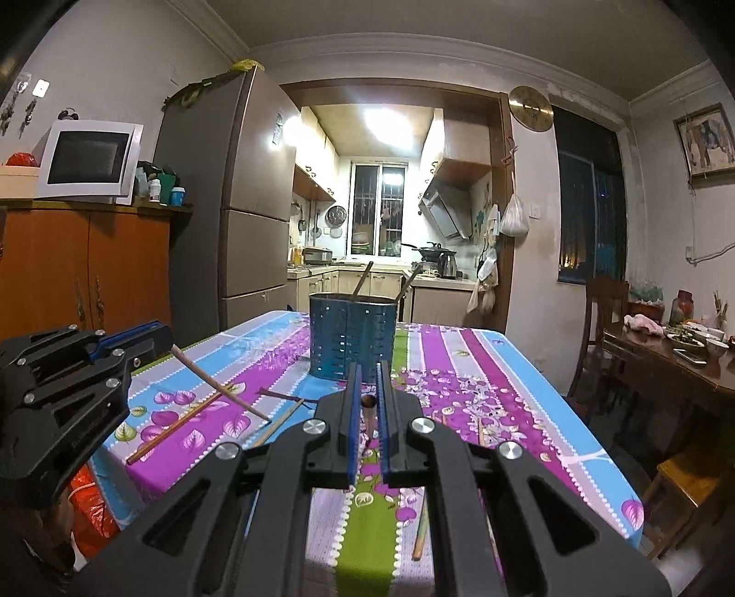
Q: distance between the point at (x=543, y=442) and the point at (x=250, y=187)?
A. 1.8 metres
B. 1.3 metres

B

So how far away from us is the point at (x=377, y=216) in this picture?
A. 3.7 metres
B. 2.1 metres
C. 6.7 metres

A

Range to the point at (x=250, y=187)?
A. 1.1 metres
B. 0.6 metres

A

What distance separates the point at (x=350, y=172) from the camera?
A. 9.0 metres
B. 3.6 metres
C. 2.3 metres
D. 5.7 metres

B

